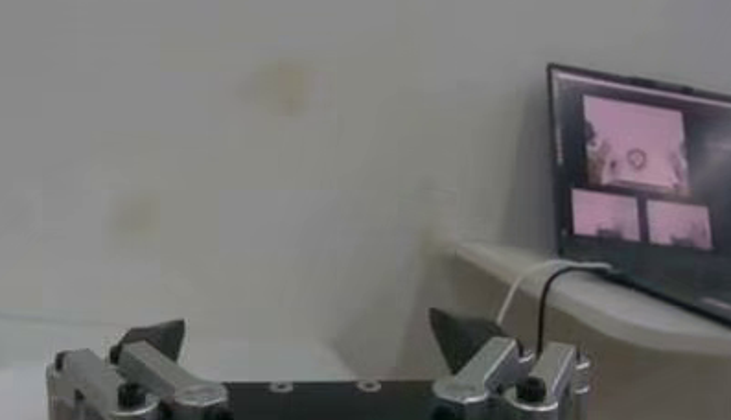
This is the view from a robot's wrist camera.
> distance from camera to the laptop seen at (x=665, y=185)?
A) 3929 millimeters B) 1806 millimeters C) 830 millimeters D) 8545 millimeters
C) 830 millimeters
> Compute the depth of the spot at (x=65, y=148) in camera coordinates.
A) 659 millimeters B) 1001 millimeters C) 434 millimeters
A) 659 millimeters
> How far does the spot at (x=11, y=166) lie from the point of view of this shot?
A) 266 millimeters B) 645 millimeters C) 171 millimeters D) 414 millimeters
B) 645 millimeters
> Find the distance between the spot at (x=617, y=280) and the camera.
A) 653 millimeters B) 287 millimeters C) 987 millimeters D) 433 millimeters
A) 653 millimeters
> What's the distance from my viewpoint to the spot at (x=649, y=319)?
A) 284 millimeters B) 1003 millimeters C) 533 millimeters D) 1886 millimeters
C) 533 millimeters
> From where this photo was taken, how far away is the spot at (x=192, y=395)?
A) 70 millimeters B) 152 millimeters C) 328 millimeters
B) 152 millimeters
